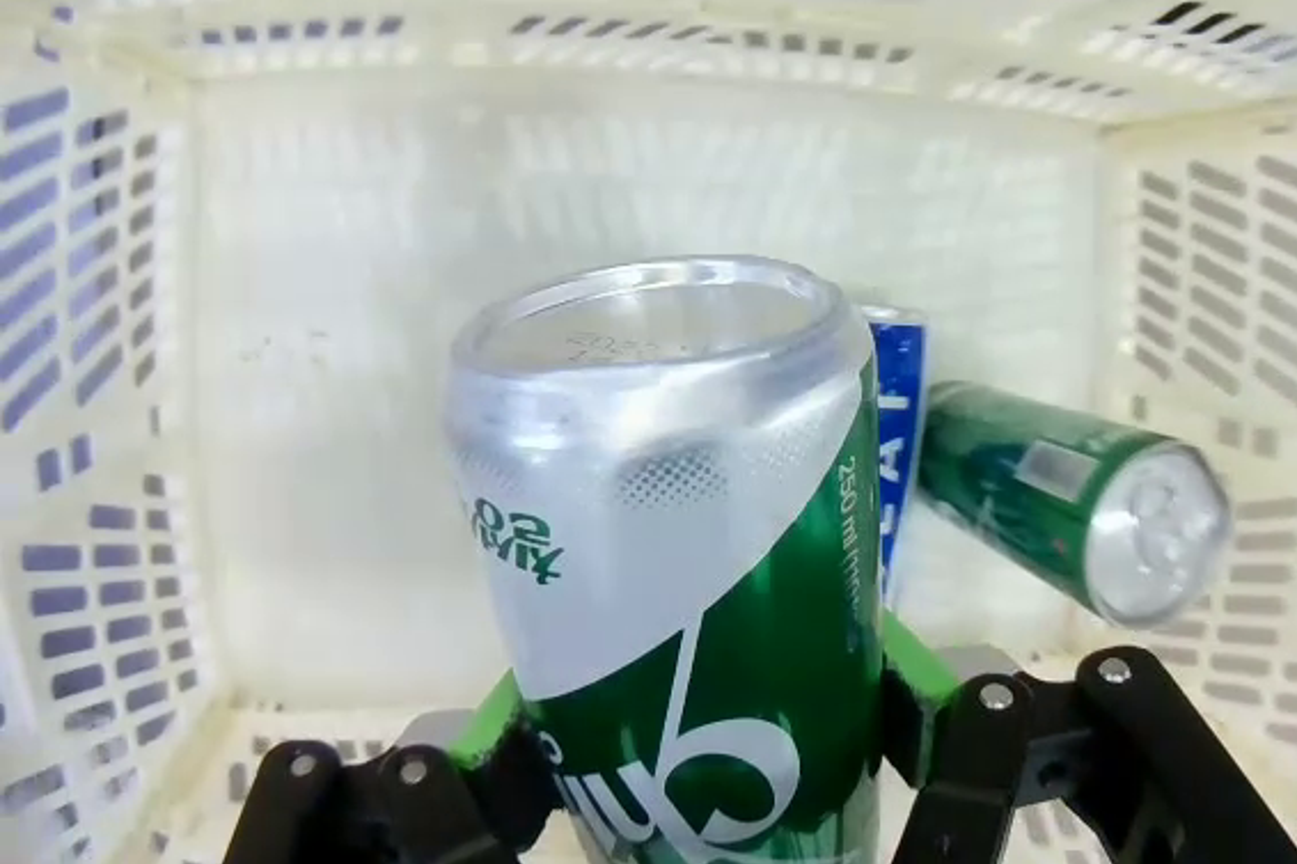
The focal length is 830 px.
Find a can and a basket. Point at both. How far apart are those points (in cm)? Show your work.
Can: at (665, 420), depth ~ 8.5 cm
Basket: at (1082, 97), depth ~ 27.0 cm
Gap in the image plane ~ 17.1 cm
Depth gap = 27.0 - 8.5 = 18.5 cm
Total distance = sqrt(gap in the image plane**2 + depth gap**2) = sqrt(17.1**2 + 18.5**2) = 25.2 cm
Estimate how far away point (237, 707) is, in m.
0.26
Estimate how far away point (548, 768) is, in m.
0.12
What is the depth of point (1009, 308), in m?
0.32
